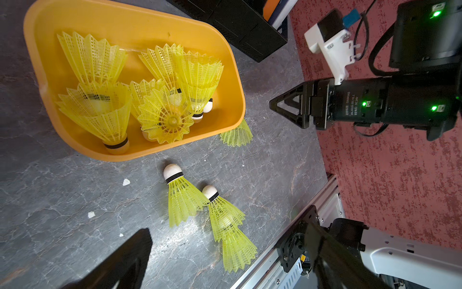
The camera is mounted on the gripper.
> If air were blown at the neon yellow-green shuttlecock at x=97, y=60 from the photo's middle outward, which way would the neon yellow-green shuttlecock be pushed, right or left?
left
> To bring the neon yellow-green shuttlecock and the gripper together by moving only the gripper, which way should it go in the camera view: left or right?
left
